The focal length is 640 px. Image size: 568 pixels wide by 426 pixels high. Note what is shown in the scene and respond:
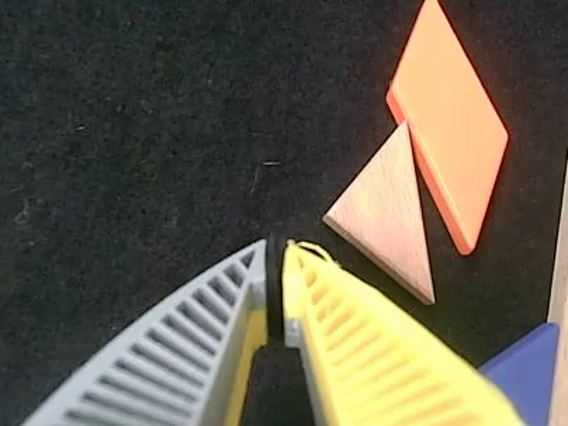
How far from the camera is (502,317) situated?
0.166 m

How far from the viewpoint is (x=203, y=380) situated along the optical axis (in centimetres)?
9.6

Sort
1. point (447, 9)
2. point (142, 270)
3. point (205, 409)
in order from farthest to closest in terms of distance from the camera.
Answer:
1. point (447, 9)
2. point (142, 270)
3. point (205, 409)

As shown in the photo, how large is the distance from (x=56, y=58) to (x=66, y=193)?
38mm

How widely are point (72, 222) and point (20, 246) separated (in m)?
0.013

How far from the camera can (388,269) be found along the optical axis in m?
0.162

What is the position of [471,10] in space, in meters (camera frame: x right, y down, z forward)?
(0.057, -0.061, 0.187)

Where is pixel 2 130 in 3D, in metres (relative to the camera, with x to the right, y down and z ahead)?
(-0.073, -0.022, 0.168)

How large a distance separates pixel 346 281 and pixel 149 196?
6.7 cm

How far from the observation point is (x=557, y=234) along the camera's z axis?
172mm

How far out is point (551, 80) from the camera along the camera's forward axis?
18.3 centimetres

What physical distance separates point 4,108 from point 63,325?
0.193ft

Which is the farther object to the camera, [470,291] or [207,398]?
[470,291]

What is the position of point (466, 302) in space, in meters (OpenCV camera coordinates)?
(0.047, 0.023, 0.166)

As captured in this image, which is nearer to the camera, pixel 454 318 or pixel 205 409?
pixel 205 409

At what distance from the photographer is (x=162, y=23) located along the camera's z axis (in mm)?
179

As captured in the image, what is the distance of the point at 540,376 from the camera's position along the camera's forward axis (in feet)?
0.509

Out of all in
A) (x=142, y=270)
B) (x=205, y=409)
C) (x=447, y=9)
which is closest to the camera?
(x=205, y=409)

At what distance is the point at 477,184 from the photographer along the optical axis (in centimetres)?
16.7

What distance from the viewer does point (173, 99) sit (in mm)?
174

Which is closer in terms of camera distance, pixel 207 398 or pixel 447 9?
pixel 207 398

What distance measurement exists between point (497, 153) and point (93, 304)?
11.1 centimetres

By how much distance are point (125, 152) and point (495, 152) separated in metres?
0.099
